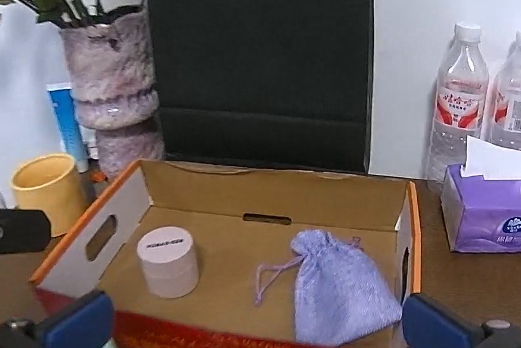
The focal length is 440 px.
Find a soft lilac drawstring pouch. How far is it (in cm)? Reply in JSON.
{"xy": [343, 296], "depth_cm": 37.7}
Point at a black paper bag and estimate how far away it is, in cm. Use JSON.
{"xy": [263, 38], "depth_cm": 44.7}
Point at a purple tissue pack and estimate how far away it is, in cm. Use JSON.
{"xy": [489, 216], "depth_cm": 42.3}
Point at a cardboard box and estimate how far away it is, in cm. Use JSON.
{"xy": [244, 216], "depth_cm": 53.9}
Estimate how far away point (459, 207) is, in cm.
43.8
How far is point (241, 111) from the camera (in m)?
0.501
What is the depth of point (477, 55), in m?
0.455
